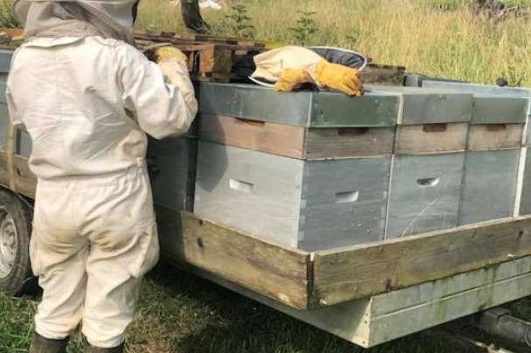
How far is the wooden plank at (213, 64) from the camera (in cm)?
330.3
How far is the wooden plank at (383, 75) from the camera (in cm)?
424.6
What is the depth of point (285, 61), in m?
3.211
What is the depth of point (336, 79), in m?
2.785
